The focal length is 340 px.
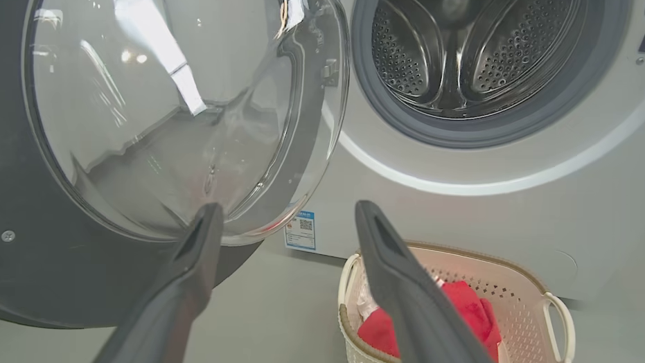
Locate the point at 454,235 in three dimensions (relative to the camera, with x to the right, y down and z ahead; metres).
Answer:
(0.216, 0.089, 0.589)

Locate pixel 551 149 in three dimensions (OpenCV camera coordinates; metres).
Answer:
(0.312, -0.044, 0.486)

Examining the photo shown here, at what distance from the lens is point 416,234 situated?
1.993 ft

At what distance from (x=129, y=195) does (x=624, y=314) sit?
78.8 cm

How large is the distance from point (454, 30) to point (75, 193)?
77.7 centimetres

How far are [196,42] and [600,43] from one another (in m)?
0.45

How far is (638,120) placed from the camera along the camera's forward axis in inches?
16.88

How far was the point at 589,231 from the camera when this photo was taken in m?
0.53

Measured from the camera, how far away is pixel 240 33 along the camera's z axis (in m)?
0.25

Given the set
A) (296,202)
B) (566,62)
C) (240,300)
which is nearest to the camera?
(296,202)

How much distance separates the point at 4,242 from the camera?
0.562 ft

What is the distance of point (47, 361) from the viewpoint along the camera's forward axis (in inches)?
20.27

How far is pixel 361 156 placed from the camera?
1.822 feet

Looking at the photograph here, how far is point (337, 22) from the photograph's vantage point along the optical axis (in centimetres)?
30.5

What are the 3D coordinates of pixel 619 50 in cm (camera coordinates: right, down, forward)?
(34.6, -15.2, 40.1)

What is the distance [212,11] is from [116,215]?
6.40 inches

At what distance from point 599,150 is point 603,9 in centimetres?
17.8

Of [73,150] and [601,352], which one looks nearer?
[73,150]

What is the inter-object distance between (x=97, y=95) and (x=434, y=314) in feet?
0.69

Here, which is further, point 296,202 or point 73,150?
point 296,202

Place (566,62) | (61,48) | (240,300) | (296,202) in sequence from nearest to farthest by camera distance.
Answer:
(61,48) → (296,202) → (566,62) → (240,300)

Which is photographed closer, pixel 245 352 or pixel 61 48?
pixel 61 48

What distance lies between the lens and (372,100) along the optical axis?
20.04 inches
